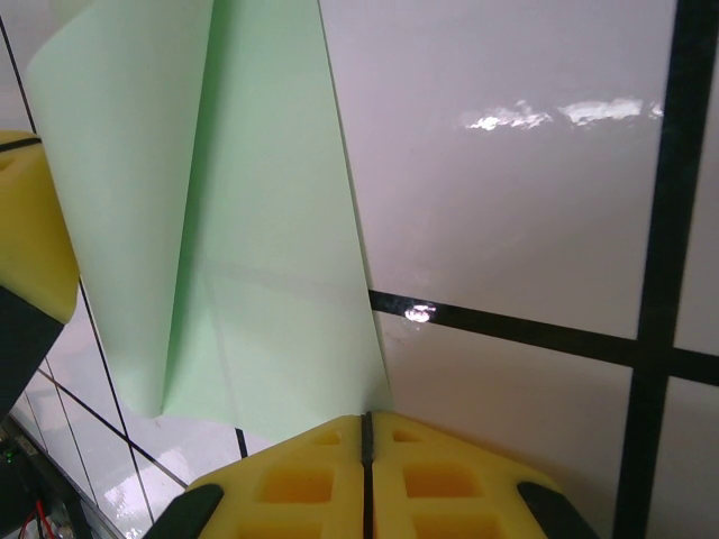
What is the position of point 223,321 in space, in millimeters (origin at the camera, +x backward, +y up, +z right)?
(-120, -13, -37)

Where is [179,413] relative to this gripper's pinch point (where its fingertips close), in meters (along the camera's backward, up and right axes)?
(-0.065, -0.016, -0.067)

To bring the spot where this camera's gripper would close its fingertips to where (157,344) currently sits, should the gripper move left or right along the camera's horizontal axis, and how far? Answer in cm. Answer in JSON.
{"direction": "left", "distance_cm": 5.8}

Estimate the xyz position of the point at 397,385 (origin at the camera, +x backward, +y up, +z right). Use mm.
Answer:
(-86, -21, 7)

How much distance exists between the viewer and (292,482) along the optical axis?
71 mm

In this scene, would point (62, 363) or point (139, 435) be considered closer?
point (139, 435)

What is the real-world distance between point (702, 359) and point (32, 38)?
0.630 feet

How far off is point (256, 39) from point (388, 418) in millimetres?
75

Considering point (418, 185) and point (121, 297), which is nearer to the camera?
point (418, 185)

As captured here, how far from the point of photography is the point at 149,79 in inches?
3.11

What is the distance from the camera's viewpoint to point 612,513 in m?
0.065

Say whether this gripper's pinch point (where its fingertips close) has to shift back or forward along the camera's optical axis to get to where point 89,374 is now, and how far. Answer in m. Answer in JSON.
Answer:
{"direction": "forward", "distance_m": 0.123}

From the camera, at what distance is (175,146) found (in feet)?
0.291

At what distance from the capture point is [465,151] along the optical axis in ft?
0.206

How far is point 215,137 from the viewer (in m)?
0.097

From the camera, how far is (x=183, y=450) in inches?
6.59

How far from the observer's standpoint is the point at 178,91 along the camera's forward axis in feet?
0.271

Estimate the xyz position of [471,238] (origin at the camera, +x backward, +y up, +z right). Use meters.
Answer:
(-0.066, 0.005, 0.017)

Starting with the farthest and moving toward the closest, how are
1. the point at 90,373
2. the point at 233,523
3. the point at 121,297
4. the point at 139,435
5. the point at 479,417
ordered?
the point at 90,373 > the point at 139,435 > the point at 121,297 > the point at 479,417 > the point at 233,523

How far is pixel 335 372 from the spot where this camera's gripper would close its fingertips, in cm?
1.5

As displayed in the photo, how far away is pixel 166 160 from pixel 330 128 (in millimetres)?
36

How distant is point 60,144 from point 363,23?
0.209ft

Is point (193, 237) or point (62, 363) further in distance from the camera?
point (62, 363)

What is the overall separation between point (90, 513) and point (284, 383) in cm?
32.1

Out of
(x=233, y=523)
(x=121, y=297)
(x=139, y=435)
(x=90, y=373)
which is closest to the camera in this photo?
(x=233, y=523)

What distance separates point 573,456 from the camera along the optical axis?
6.7 cm

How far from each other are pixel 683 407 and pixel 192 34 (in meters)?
0.095
